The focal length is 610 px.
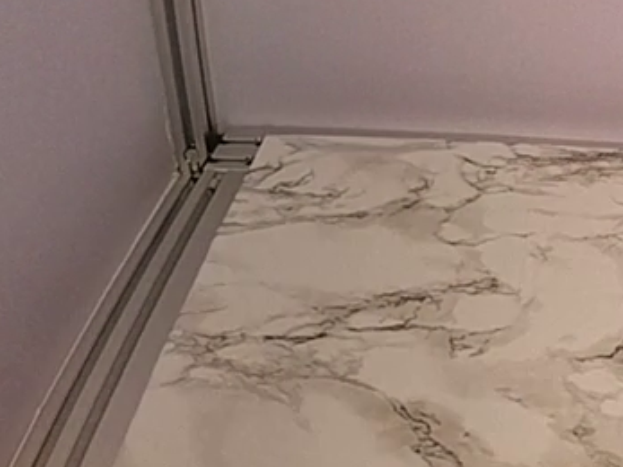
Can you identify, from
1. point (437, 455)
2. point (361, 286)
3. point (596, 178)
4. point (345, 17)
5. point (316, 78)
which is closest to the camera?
point (437, 455)

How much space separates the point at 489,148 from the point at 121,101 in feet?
0.877

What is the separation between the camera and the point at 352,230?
36.1 centimetres

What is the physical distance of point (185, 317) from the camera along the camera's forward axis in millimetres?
312

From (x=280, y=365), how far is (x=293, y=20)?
281 mm

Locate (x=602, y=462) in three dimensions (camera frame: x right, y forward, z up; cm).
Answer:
(11.8, 21.9, -9.7)

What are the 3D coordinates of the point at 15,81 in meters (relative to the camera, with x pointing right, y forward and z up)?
(-0.157, 0.288, 0.077)

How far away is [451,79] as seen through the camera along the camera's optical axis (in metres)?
0.454

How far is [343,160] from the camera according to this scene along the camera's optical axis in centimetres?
42.7

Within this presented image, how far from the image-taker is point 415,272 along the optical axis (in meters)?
0.327

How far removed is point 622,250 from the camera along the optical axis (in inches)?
12.82

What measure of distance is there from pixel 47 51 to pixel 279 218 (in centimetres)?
17.2

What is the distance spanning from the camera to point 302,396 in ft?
0.871

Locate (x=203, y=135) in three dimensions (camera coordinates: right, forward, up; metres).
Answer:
(-0.091, 0.501, 0.081)

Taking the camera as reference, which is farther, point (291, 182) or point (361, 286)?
point (291, 182)

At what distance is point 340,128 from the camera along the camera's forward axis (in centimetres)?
48.9

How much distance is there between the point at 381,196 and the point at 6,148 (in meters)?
0.228

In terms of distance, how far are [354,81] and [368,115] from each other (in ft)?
0.101

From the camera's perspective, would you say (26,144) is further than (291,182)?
No

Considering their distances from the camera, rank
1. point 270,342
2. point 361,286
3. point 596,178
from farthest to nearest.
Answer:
point 596,178
point 361,286
point 270,342

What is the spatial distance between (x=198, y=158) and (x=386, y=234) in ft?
0.667

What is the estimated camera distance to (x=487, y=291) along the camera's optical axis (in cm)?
30.9
